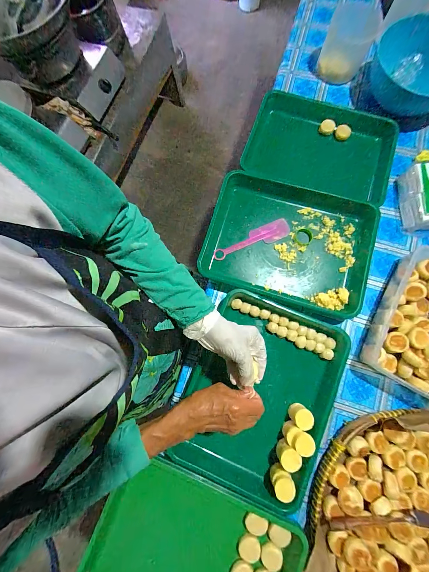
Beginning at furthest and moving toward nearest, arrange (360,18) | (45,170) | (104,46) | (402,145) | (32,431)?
(104,46) > (360,18) > (402,145) > (45,170) > (32,431)

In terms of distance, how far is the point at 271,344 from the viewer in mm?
512

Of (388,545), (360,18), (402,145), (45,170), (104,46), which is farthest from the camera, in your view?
(104,46)

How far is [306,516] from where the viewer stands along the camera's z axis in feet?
1.467

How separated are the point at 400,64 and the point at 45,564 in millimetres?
2270

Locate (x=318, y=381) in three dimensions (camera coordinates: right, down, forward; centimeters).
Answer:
(21.9, 20.1, 48.4)

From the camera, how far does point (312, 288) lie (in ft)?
1.731

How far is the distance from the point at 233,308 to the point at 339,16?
0.885m

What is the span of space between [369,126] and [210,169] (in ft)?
3.058

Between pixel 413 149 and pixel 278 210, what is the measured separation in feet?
1.385

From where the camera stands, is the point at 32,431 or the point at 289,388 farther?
the point at 289,388

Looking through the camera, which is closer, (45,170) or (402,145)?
(45,170)

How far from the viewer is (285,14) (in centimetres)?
130.0

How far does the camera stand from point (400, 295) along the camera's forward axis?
0.472 meters

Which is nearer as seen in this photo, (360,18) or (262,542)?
(262,542)

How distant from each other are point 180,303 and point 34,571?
161.2 cm

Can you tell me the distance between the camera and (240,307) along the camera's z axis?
51.8 cm

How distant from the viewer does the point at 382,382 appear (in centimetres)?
48.3

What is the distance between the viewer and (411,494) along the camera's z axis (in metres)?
0.431

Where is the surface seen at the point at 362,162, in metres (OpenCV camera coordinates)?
(0.407, -0.337, 0.634)

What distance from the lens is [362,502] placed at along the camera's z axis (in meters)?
0.411

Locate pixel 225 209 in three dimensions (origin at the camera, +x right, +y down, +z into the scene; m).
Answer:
(0.028, -0.189, 0.574)

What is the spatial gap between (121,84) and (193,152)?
48.9 centimetres
